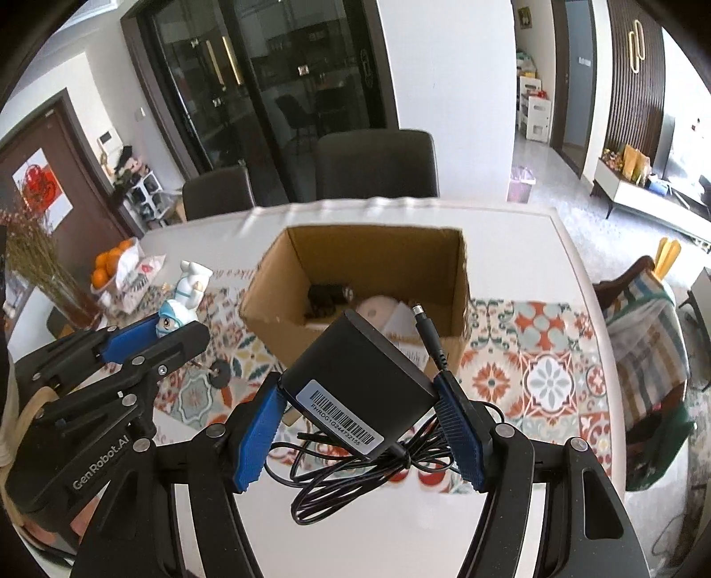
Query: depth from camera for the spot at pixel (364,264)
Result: approximately 0.373 metres
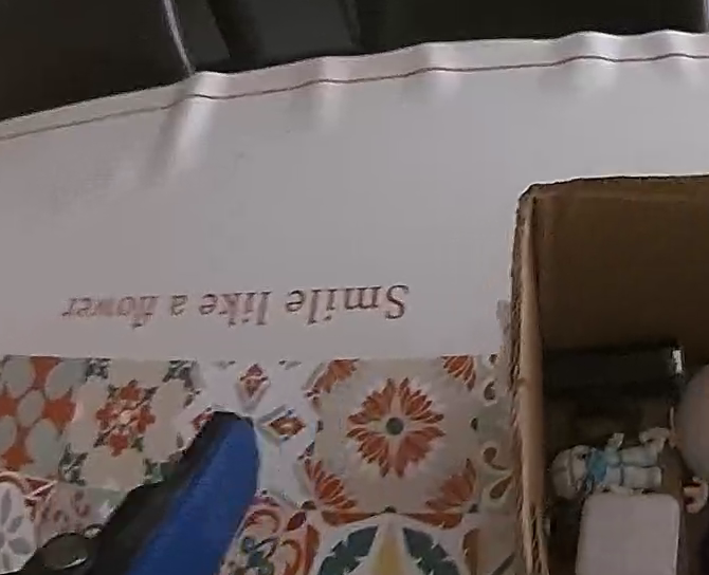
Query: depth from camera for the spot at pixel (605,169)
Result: approximately 0.413 metres
